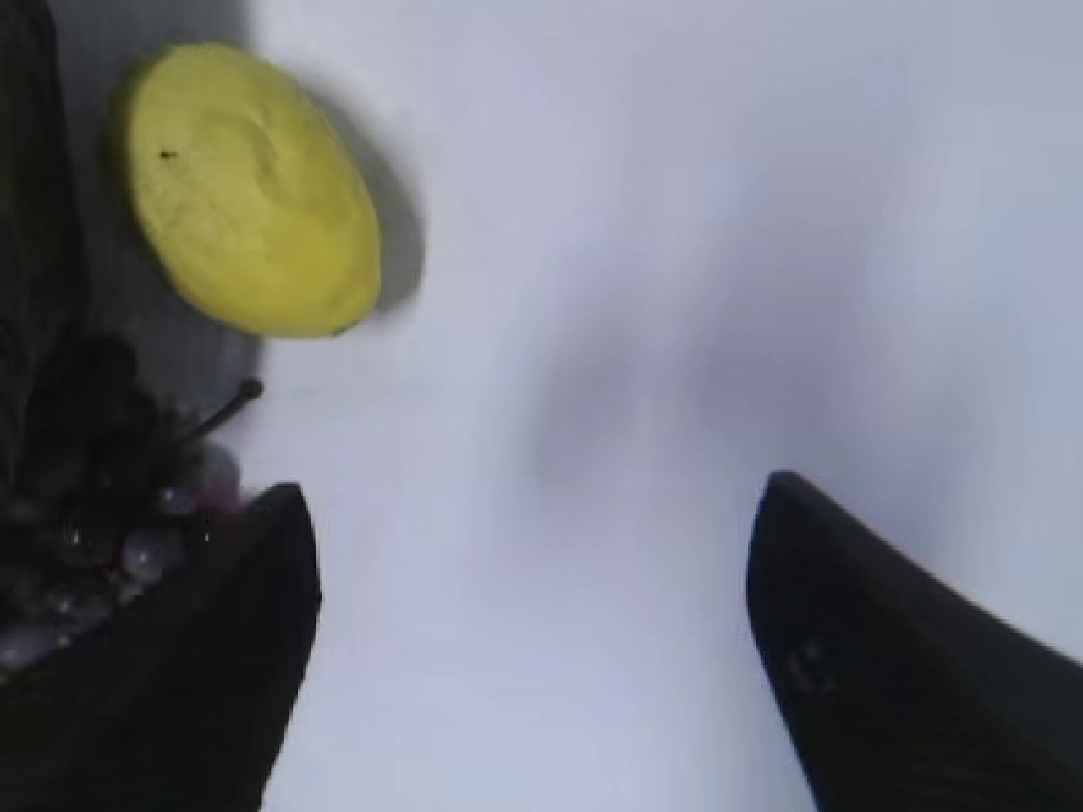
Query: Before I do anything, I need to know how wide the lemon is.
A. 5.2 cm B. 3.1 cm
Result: A. 5.2 cm
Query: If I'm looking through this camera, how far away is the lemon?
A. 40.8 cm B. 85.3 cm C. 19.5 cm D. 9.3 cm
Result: C. 19.5 cm
